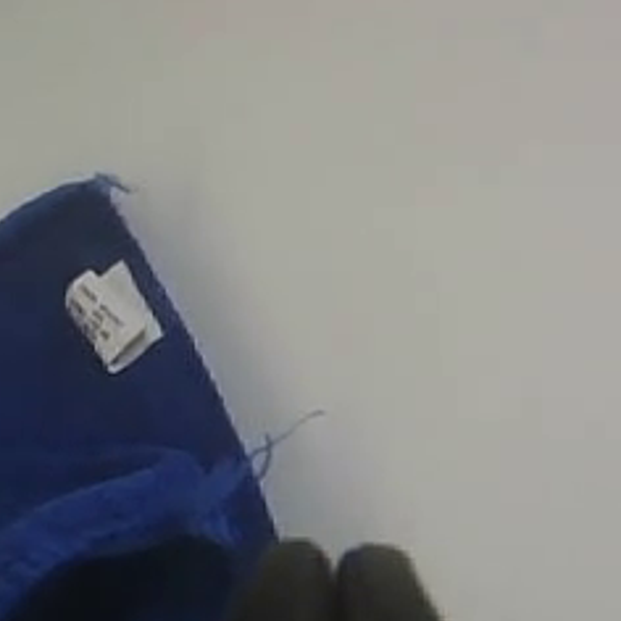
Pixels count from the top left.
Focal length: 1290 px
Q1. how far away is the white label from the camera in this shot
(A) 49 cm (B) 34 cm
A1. B

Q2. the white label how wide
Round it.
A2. 2 cm.

